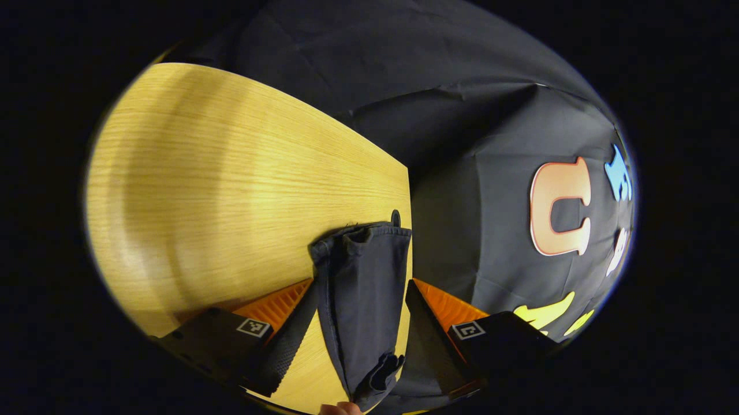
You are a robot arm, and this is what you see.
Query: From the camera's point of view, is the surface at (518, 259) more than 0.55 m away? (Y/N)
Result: N.
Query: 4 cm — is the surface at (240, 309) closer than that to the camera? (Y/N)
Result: N.
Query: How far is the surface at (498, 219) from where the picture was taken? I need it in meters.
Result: Roughly 0.35 m.
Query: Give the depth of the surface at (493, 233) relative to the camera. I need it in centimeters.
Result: Roughly 36 cm.
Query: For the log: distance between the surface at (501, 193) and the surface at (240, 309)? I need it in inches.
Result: Roughly 19 in.
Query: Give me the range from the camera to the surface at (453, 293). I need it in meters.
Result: Roughly 0.41 m.
